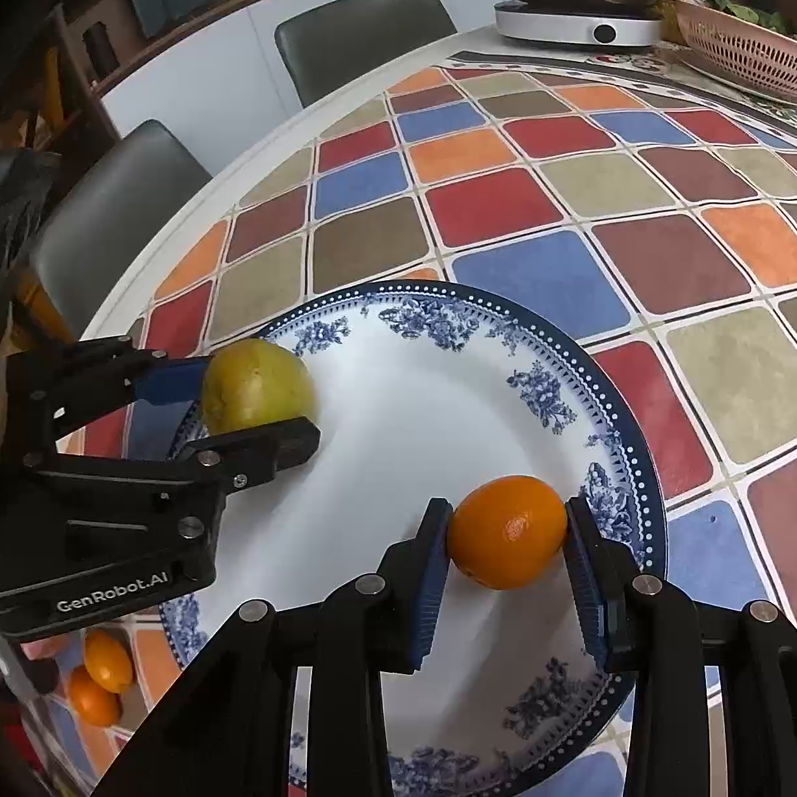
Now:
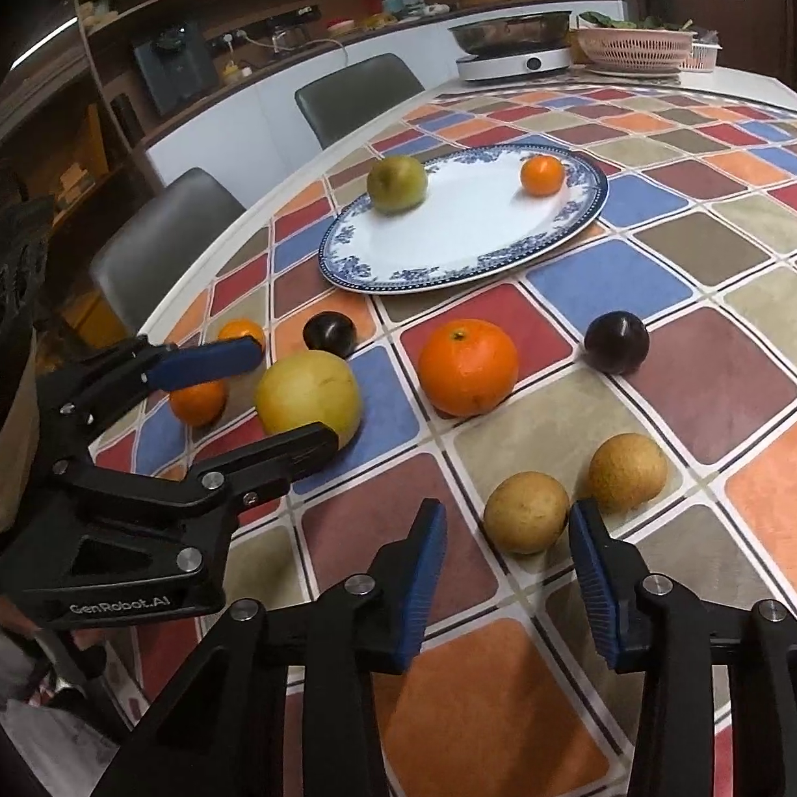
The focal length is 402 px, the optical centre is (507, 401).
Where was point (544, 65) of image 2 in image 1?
[619, 38]
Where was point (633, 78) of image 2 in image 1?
[744, 95]
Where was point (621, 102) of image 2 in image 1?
[732, 155]
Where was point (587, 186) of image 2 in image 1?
hidden
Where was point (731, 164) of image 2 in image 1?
out of view
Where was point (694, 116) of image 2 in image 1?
out of view
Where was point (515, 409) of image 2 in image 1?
out of view
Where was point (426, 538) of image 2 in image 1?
on the gripper
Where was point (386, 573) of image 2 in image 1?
on the gripper
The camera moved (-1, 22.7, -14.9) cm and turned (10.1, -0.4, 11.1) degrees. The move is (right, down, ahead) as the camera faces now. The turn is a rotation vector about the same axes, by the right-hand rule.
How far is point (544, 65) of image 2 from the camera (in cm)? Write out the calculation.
In image 1: (619, 38)
Lens distortion: too large to triangulate
Depth by eye ≈ 56.4 cm
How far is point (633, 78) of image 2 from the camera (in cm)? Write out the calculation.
In image 1: (744, 95)
Lens distortion: too large to triangulate
Depth by eye ≈ 53.1 cm
